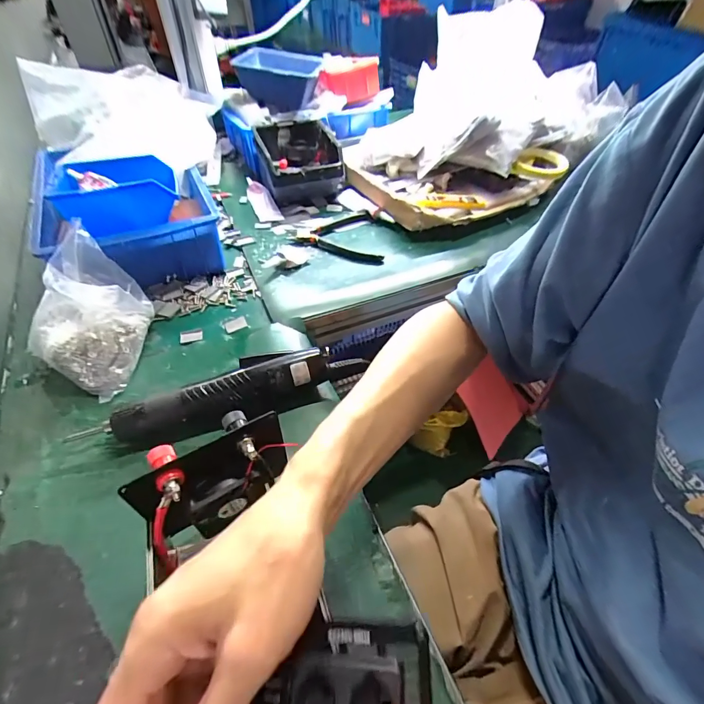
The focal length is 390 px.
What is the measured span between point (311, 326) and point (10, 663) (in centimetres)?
37.0

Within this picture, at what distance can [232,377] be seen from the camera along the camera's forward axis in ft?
1.195

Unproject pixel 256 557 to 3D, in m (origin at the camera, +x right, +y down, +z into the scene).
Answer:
(-0.044, 0.094, 0.180)

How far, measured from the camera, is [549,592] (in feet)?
1.124

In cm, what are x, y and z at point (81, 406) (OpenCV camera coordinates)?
(-26.0, 5.2, 37.8)

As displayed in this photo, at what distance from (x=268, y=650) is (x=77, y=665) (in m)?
0.184

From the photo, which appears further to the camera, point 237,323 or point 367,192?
point 367,192

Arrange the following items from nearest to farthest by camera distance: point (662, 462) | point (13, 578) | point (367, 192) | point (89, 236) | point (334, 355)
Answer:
point (662, 462) → point (13, 578) → point (89, 236) → point (334, 355) → point (367, 192)

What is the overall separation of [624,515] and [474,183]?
514 mm

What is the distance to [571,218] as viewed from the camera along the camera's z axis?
10.12 inches

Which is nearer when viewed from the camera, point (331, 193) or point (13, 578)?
point (13, 578)

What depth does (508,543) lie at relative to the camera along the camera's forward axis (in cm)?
37.7

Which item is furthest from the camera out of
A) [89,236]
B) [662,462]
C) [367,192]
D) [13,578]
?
[367,192]

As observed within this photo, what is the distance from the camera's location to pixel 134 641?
0.163m

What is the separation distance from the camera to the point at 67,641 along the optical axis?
0.260 m

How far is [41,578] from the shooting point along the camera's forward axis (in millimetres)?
282

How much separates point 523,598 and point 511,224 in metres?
0.491

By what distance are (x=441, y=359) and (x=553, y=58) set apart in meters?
1.888

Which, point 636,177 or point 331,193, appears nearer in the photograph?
point 636,177

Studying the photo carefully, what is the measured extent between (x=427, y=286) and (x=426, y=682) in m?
0.424

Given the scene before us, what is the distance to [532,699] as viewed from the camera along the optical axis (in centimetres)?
33.5

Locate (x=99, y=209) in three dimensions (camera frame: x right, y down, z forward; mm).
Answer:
(-273, -155, 426)

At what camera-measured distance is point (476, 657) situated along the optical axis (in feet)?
1.114
